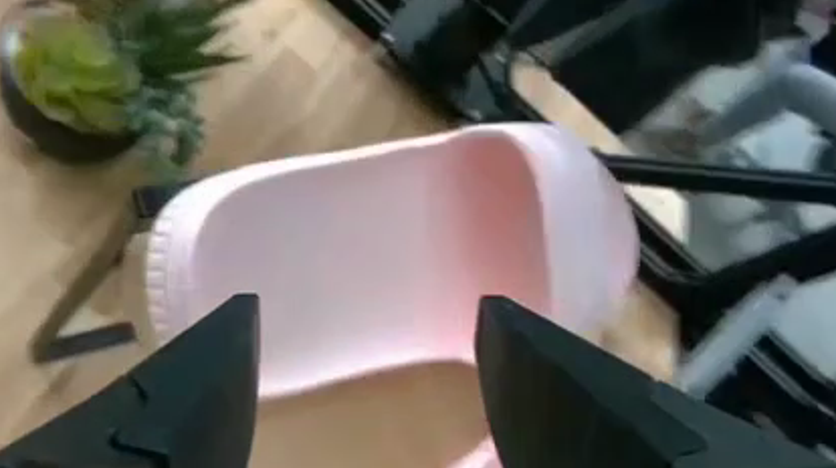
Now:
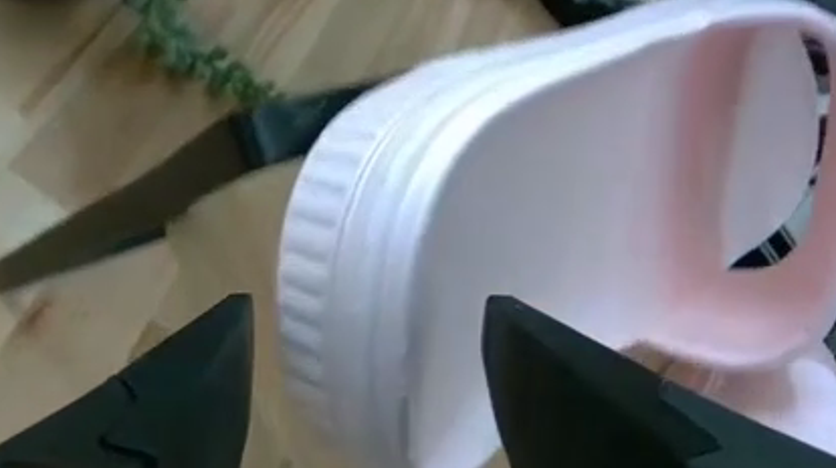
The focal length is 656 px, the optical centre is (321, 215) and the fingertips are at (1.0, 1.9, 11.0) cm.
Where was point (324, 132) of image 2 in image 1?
[163, 206]
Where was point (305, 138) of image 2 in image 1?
[155, 210]
